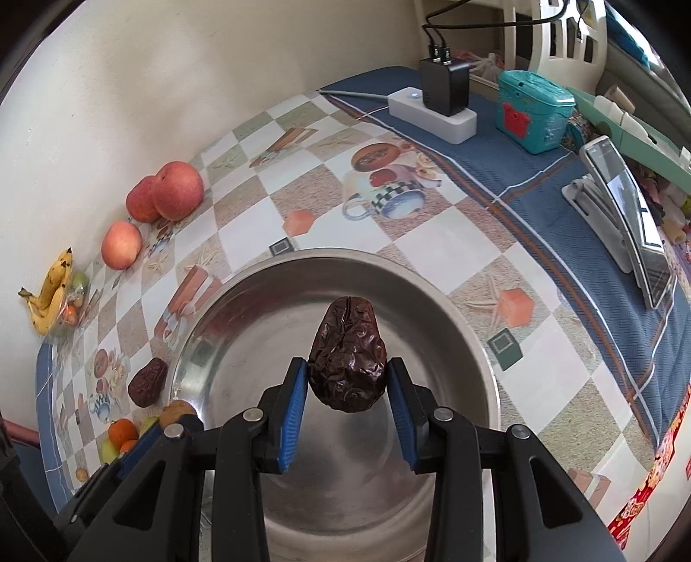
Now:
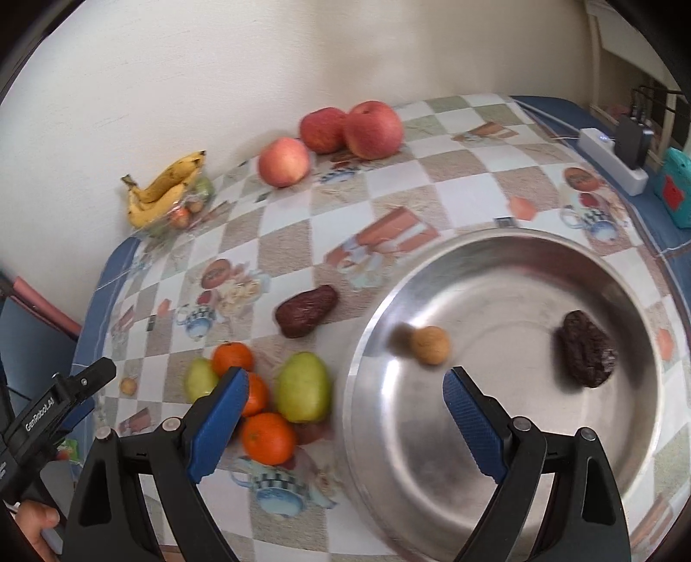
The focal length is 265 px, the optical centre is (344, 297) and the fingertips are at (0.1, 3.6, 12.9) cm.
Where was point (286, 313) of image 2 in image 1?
[133, 390]
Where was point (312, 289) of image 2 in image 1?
[146, 364]
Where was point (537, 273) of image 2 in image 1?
[313, 290]
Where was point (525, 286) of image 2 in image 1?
[300, 309]
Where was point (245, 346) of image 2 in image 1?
[127, 420]
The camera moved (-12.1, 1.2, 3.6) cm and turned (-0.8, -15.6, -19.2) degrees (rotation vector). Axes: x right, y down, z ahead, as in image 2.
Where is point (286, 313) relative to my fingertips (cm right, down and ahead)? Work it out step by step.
Same point in image 1: (133, 390)
Lens distortion: too large to triangulate
Estimated depth ≈ 20.0 cm
Right of the camera = (x - centre x) · depth / focal length = (286 - 344) · 20.0 / 265 = -4.4 cm
Down from the camera = (y - centre y) · depth / focal length = (313 - 297) · 20.0 / 265 = 1.2 cm
From the fingertips = (right, down, depth) - fingertips = (-4.4, 1.2, 20.0) - (0.1, 3.6, 12.9) = (-4.5, -2.4, 7.1) cm
Between the fingers? no
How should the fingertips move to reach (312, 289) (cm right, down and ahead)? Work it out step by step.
Same point in image 1: (146, 364)
Lens distortion: too large to triangulate
Estimated depth ≈ 21.5 cm
Right of the camera = (x - centre x) · depth / focal length = (312 - 344) · 21.5 / 265 = -2.6 cm
Down from the camera = (y - centre y) · depth / focal length = (289 - 297) · 21.5 / 265 = -0.6 cm
From the fingertips = (right, down, depth) - fingertips = (-2.6, -0.6, 21.5) - (0.1, 3.6, 12.9) = (-2.7, -4.2, 8.6) cm
Between the fingers? no
